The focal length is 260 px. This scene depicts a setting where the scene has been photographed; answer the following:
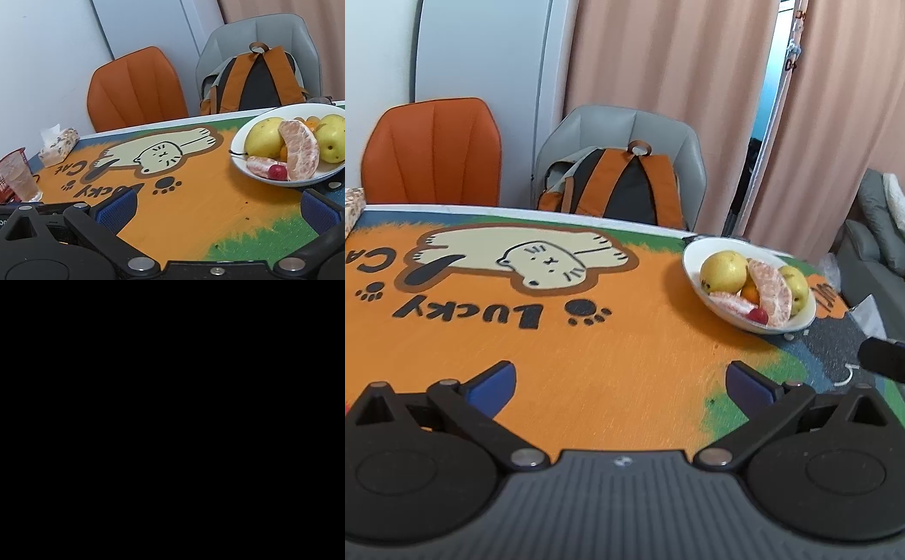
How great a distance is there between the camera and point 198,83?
0.95 metres

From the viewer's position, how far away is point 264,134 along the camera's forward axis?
35.4 centimetres

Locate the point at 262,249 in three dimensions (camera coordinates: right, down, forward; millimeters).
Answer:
(98, 126, 261)

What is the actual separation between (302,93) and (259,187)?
0.47 m

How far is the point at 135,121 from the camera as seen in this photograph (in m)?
1.27

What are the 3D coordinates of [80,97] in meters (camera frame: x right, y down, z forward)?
(-0.453, -0.199, 1.192)

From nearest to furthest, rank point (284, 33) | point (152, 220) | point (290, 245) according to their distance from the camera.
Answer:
point (290, 245) < point (152, 220) < point (284, 33)

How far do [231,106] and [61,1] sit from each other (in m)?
1.00

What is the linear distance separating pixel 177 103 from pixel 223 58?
333 millimetres

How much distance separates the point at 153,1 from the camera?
3.582ft

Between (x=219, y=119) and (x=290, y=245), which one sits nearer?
(x=290, y=245)

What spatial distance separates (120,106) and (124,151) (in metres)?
0.67

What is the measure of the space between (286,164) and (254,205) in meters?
0.07

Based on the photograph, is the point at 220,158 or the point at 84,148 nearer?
the point at 220,158

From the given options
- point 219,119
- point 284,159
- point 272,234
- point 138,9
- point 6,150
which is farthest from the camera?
point 138,9

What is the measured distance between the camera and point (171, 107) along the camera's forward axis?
119.5 centimetres

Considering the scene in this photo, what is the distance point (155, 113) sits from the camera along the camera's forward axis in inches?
48.97

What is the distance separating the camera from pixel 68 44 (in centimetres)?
112.2

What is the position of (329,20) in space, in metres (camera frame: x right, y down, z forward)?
(0.873, -0.687, 1.152)

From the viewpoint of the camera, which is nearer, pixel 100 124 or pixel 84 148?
pixel 84 148

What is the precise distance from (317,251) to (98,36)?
144.3 centimetres

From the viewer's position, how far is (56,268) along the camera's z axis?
0.179 ft

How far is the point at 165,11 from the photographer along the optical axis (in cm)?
110.0
